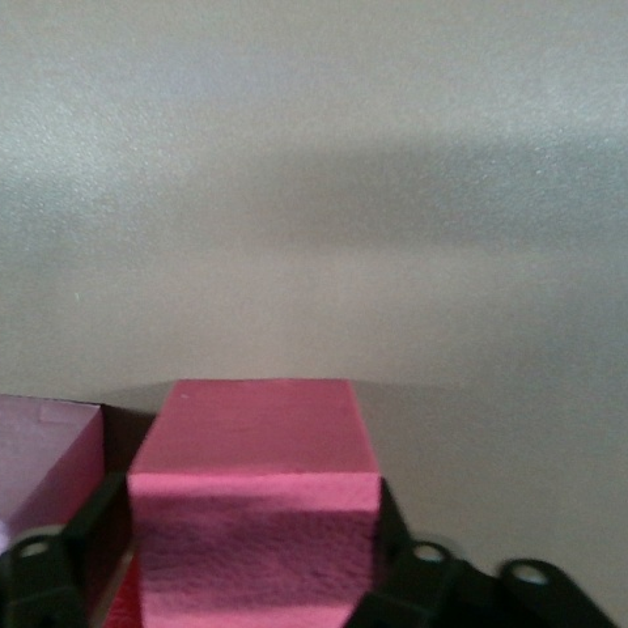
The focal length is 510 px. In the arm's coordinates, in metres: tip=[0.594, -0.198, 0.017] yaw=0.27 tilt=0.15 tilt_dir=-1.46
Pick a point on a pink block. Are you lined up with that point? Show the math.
Pink block: pixel (247, 512)
Where the gripper would land: (245, 511)
Error right in the image ~ 0.004 m
Error up in the image ~ 0.026 m
Image right, in the arm's axes = (cos(yaw), sin(yaw)) = (cos(0.27), sin(0.27)) = (0.964, 0.267)
Image up, in the arm's axes = (-sin(yaw), cos(yaw)) = (-0.267, 0.964)
Move = error right * image right + error up * image up = 0.004 * (0.964, 0.267) + 0.026 * (-0.267, 0.964) = (-0.003, 0.026) m
New position = tip + move = (0.594, -0.198) + (-0.003, 0.026) = (0.591, -0.172) m
Distance to move = sqrt((-0.003)**2 + 0.026**2) = 0.026 m
Lined up (within 0.02 m)? 0.026 >= 0.02, so no
